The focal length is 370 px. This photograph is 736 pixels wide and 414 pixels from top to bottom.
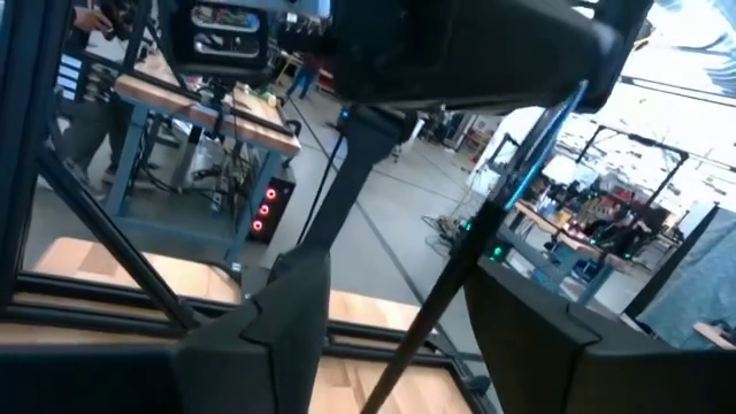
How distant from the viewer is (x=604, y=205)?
355.0 cm

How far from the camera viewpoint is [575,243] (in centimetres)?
311.0

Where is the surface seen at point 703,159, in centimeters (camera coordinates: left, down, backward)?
(-344.5, -46.0, -378.9)

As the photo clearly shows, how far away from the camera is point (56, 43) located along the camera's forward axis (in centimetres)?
35.3

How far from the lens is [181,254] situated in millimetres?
1917

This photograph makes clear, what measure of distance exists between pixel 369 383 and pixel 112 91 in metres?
1.630

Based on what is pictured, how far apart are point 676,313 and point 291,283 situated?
540.5 centimetres

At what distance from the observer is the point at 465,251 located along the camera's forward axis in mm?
98

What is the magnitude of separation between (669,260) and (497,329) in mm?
5671

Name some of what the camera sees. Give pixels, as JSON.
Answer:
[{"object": "thin dark paintbrush", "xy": [420, 334]}]

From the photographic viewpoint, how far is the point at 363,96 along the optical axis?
128 millimetres

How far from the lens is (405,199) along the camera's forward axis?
5.012 metres

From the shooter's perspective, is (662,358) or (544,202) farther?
(544,202)

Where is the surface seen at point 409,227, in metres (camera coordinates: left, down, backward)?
(-0.478, 0.249, -4.113)

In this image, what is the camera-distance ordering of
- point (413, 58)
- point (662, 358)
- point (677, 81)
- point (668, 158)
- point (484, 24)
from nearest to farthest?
point (662, 358)
point (484, 24)
point (413, 58)
point (668, 158)
point (677, 81)

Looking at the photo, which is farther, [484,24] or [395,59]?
[395,59]

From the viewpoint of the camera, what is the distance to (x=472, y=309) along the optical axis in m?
0.100

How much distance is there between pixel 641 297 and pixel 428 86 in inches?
223.93
